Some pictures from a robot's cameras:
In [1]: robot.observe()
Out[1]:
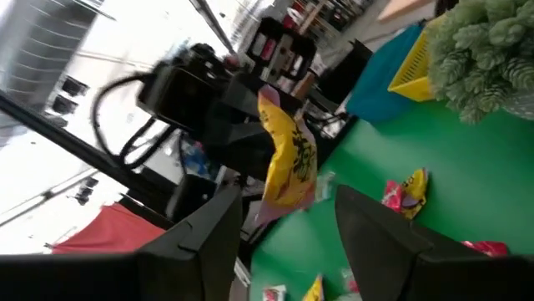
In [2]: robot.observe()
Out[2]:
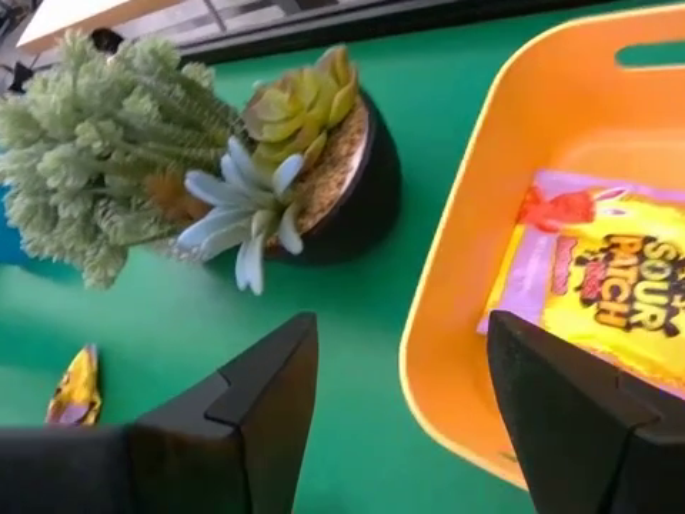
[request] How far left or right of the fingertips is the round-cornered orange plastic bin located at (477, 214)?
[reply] 3.3cm right
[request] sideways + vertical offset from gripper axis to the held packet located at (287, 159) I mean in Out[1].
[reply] 0.2cm left / 0.9cm up
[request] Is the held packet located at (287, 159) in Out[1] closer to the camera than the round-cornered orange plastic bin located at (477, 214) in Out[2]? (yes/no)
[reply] yes
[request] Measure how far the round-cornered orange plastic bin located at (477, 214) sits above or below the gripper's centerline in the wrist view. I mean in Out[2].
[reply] 0.9cm up
